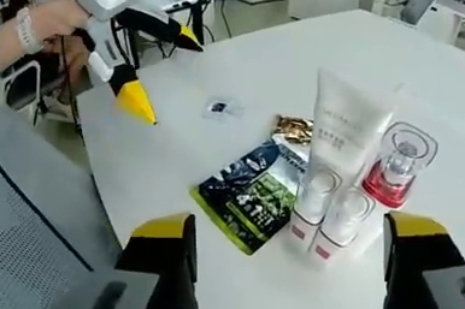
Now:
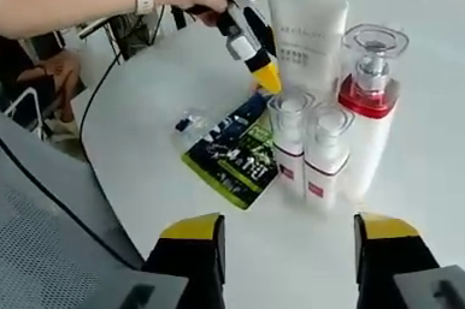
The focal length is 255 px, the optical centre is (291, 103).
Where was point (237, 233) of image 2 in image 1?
[239, 275]
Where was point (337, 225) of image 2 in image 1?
[336, 283]
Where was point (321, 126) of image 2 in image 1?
[344, 208]
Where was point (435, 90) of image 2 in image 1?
[437, 162]
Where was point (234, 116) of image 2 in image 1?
[246, 159]
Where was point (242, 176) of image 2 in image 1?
[249, 222]
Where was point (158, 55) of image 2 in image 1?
[177, 74]
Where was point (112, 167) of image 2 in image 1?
[116, 184]
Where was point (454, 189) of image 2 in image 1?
hidden
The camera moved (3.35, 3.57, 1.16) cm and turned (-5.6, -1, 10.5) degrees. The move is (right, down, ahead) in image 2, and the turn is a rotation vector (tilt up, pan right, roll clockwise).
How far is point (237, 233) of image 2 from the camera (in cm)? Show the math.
In image 1: (239, 275)
Lens distortion: too large to triangulate
Estimated depth ≈ 21.6 cm
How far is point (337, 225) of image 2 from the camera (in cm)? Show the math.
In image 1: (336, 283)
Lens distortion: too large to triangulate
Estimated depth ≈ 21.7 cm
